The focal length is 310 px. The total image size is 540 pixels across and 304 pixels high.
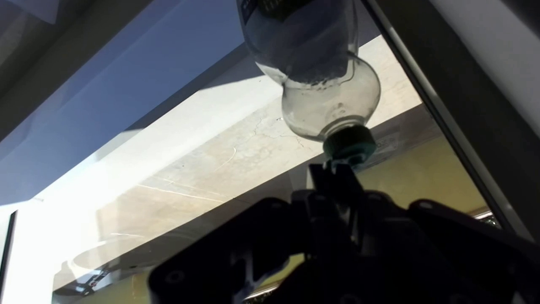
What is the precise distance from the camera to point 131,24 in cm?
31.0

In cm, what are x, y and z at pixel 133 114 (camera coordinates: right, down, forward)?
(-18.9, -5.2, 42.2)

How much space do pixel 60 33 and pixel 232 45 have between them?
9.25 inches

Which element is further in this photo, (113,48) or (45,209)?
(45,209)

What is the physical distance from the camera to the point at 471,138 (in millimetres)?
209

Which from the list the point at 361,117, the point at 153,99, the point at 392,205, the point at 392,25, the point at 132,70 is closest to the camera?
the point at 392,205

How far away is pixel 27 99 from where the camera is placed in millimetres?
400

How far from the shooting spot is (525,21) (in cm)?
13.8

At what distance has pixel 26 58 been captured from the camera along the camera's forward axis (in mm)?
423

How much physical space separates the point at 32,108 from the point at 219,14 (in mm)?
260

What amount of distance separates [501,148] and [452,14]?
0.336 feet

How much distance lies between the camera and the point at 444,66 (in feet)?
0.775

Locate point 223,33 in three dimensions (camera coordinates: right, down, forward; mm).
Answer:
(-54, -134, 346)

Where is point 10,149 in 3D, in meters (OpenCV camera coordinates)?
(-0.356, -0.005, 0.421)

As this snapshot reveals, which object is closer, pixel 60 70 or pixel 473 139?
pixel 473 139

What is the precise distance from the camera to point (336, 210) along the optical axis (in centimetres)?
12.2

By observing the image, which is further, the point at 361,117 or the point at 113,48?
the point at 113,48

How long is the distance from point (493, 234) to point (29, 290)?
0.877m

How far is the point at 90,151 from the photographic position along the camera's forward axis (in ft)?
1.531

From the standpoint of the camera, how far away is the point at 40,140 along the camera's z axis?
1.374 feet

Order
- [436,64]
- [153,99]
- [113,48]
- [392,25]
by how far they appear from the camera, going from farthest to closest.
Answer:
[153,99], [113,48], [392,25], [436,64]

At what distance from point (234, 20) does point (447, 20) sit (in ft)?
0.672

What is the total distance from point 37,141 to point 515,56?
1.690 ft
